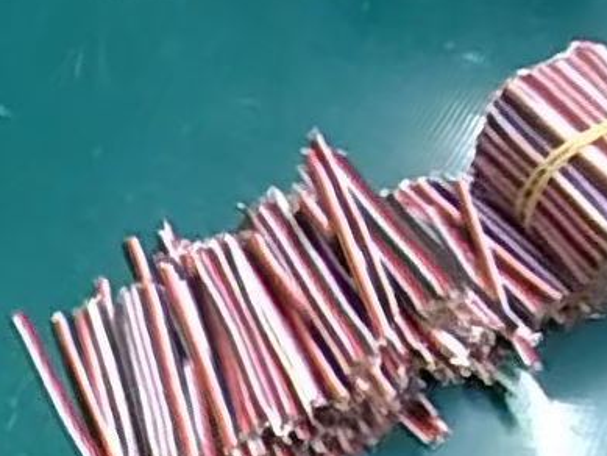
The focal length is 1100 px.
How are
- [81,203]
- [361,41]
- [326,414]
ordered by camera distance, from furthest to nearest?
[361,41]
[81,203]
[326,414]

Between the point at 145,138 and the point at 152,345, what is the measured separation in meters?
0.077

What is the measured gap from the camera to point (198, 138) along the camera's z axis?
290 millimetres

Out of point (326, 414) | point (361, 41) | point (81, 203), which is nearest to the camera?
point (326, 414)

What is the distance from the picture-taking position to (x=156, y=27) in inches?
13.14

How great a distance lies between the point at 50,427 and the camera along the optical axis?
227mm

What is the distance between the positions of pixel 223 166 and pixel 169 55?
55 millimetres

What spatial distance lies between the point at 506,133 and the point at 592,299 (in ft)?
0.141

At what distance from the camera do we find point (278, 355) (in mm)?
221

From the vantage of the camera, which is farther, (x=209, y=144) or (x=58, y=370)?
(x=209, y=144)

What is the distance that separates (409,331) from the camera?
214 mm

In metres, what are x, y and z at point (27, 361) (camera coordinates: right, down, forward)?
(-0.060, 0.029, 0.238)

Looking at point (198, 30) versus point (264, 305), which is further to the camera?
point (198, 30)

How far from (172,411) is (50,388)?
31 millimetres

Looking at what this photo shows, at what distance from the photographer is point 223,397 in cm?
22.0

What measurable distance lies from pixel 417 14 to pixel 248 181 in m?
0.090

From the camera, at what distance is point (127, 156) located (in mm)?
288

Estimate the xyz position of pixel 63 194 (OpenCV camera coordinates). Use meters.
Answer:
(-0.060, -0.008, 0.280)

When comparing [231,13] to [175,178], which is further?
[231,13]

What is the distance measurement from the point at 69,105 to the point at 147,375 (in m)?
0.108

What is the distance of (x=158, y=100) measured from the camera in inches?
11.98

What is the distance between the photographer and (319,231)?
0.232 meters

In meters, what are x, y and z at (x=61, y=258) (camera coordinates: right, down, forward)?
(-0.057, 0.007, 0.261)
